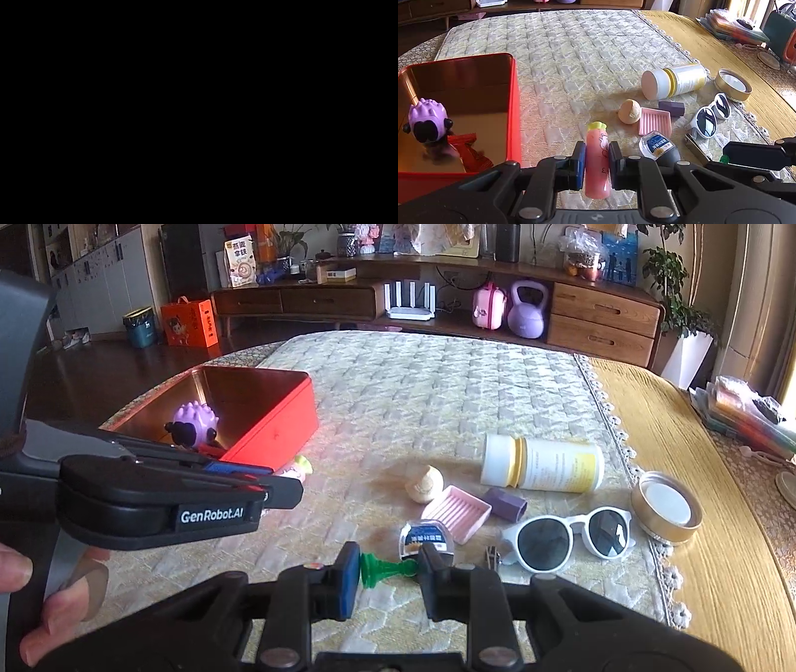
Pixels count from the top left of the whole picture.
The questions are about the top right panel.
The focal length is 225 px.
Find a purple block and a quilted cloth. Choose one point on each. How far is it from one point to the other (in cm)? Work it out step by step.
Purple block: at (671, 108), depth ≈ 30.1 cm
Quilted cloth: at (569, 55), depth ≈ 41.0 cm
Gap in the image plane ≈ 18.0 cm
Depth gap = 41.0 - 30.1 = 10.9 cm
Straight-line distance = sqrt(gap in the image plane^2 + depth gap^2) = sqrt(18.0^2 + 10.9^2) = 21.0 cm
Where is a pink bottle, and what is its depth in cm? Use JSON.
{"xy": [598, 160], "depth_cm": 13.9}
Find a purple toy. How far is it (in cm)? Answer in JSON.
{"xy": [428, 119], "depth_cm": 19.8}
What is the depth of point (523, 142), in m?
0.251
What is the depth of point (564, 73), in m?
0.363
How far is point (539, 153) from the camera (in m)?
0.242
